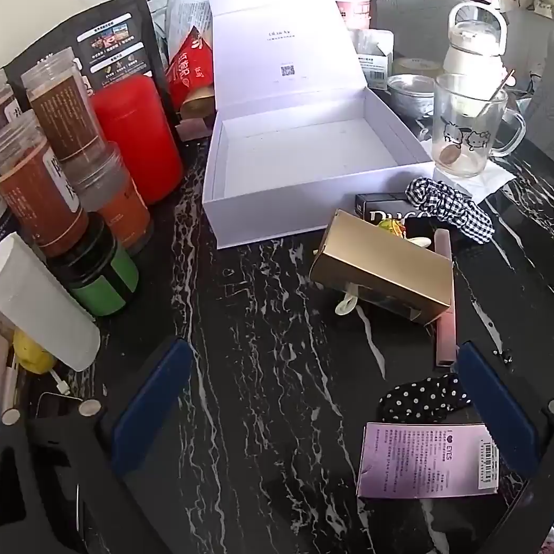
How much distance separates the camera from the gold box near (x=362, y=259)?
213 mm
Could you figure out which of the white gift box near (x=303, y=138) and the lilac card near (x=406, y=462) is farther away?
the white gift box
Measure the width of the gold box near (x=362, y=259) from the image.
51 mm
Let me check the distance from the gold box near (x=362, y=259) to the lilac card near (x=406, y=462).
135 mm
